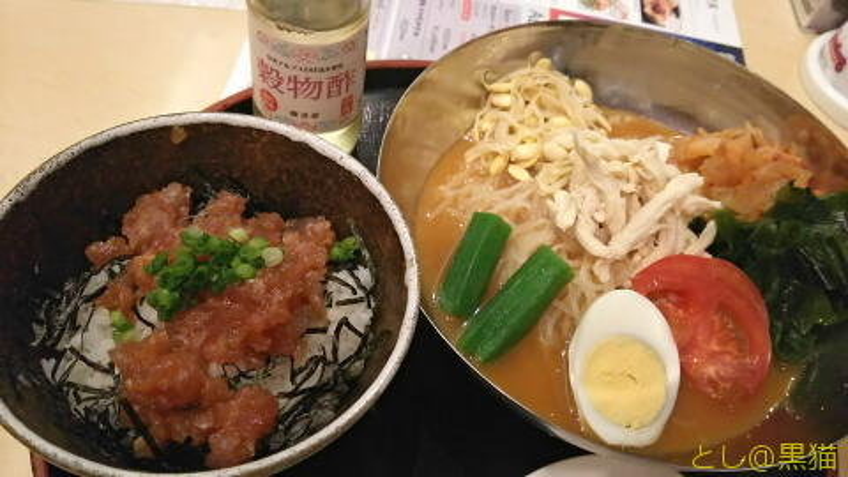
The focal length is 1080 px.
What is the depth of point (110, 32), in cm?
50.2
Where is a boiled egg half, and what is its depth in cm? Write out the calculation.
Pixel: (624, 370)
Opposite edges: (619, 290), (629, 446)
Size in pixels = √((629 − 619)² + (446 − 290)²) = 156 px
Physical size ≈ 5.6 cm
Depth = focal length × physical size / size in pixels = 1080 × 5.6 / 156 = 38.8 cm
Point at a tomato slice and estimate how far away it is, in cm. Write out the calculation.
Pixel: (712, 322)
Opposite edges: (670, 257), (755, 391)
Size in pixels = √((755 − 670)² + (391 − 257)²) = 159 px
Physical size ≈ 6.0 cm
Depth = focal length × physical size / size in pixels = 1080 × 6.0 / 159 = 40.8 cm
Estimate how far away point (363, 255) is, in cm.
35.7
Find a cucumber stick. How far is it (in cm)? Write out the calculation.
Pixel: (516, 306)
Opposite edges: (470, 354), (560, 258)
Size in pixels = √((560 − 470)² + (354 − 258)²) = 132 px
Physical size ≈ 4.9 cm
Depth = focal length × physical size / size in pixels = 1080 × 4.9 / 132 = 40.1 cm
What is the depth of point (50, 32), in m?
0.492
